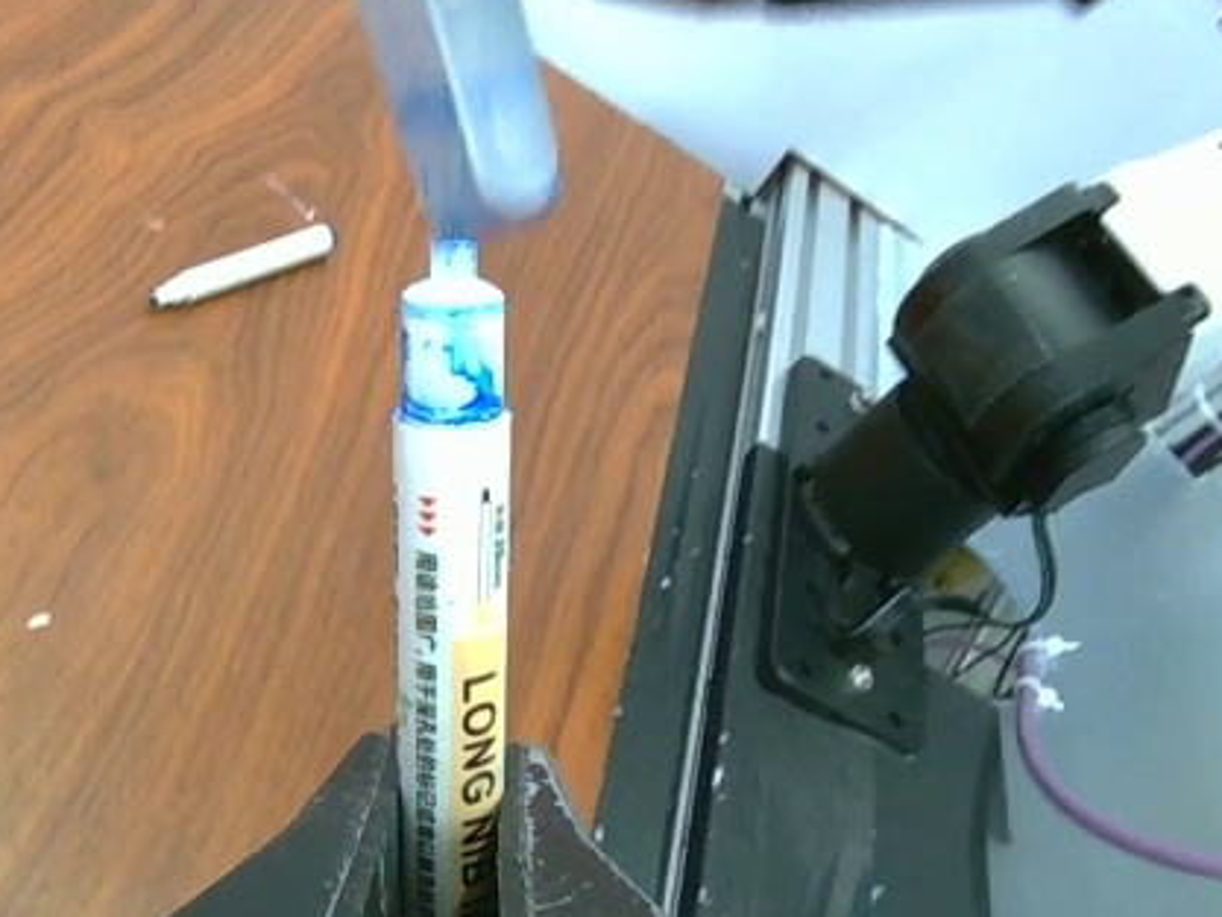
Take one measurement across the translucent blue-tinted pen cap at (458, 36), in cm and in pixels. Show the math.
True size ~ 1.2 cm
Opposite edges: (378, 57), (523, 21)
Size in the image = sqrt((523 - 378)**2 + (57 - 21)**2) = 149 px
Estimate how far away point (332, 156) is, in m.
0.458
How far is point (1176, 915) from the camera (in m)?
0.441
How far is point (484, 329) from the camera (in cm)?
10.2
